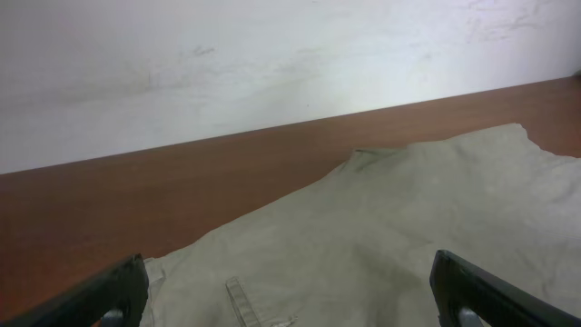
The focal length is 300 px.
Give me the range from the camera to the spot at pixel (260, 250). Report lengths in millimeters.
Roughly 335 millimeters from the viewpoint.

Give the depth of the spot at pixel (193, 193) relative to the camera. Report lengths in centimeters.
45.2 centimeters.

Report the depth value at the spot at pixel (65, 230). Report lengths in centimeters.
That's 41.0 centimeters.

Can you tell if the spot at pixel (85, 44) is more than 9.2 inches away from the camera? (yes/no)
Yes

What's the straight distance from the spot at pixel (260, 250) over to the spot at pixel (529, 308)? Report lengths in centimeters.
Close to 29.6 centimeters.

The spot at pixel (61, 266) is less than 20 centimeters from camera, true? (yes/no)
No

